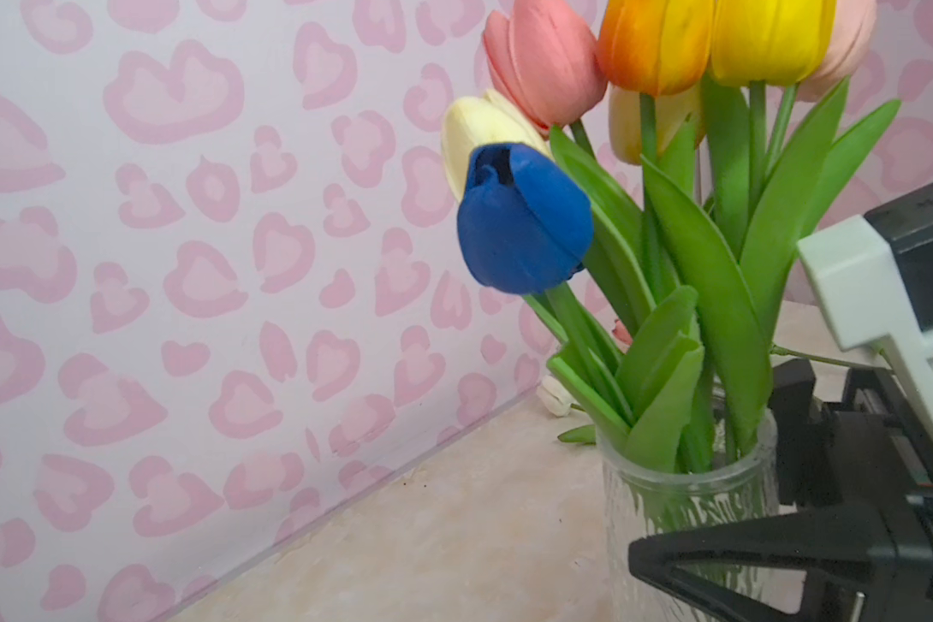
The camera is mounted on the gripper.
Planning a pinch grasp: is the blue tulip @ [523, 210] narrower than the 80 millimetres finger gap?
yes
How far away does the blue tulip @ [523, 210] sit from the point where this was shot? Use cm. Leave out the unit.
15.2
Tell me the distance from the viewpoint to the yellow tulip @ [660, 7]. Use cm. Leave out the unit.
16.0
